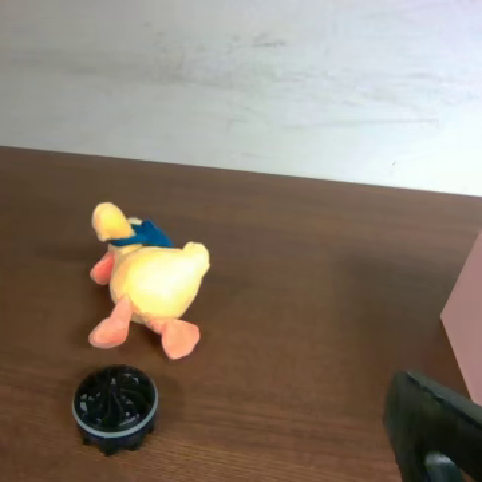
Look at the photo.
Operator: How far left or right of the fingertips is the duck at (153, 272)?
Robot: left by 2.2 cm
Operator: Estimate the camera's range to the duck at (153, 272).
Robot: 32.3 cm
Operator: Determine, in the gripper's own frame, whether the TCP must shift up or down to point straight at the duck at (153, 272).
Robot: down
